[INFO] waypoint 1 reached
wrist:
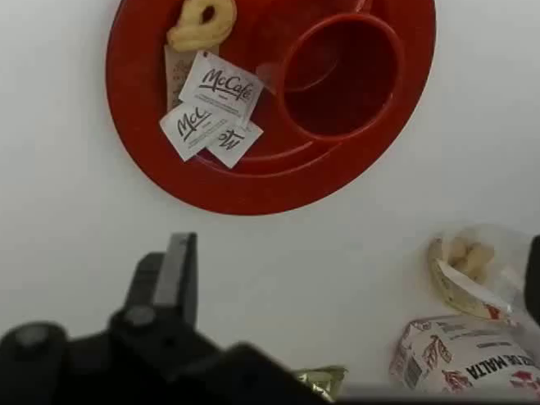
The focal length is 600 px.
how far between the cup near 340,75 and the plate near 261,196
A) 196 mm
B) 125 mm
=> B
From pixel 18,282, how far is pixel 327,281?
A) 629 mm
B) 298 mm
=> B
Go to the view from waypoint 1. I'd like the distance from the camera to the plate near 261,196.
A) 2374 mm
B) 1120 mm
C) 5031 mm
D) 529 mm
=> D
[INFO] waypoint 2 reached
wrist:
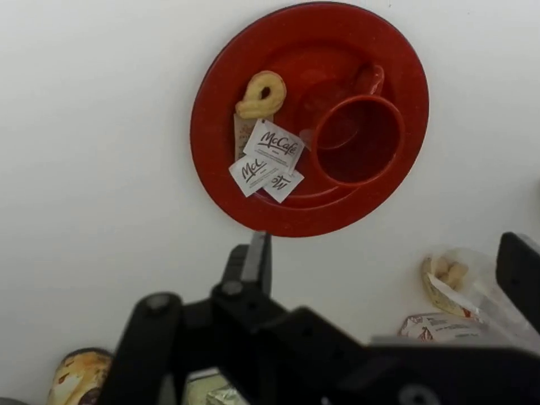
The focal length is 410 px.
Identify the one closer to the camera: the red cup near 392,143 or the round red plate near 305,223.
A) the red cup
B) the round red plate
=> A
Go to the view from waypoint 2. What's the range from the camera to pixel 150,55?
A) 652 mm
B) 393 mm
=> B
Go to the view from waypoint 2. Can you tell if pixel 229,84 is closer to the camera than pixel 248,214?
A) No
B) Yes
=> B
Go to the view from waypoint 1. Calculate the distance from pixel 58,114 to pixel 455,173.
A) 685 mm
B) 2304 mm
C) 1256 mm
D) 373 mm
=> D
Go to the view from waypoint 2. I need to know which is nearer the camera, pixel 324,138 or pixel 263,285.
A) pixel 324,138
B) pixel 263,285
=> B
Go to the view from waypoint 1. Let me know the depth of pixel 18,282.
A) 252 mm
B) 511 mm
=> B
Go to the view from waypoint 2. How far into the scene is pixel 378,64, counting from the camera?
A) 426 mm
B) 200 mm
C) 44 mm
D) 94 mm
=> A
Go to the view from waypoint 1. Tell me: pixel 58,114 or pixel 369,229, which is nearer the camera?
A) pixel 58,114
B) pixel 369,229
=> A
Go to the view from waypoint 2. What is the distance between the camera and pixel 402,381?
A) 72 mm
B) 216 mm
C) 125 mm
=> A
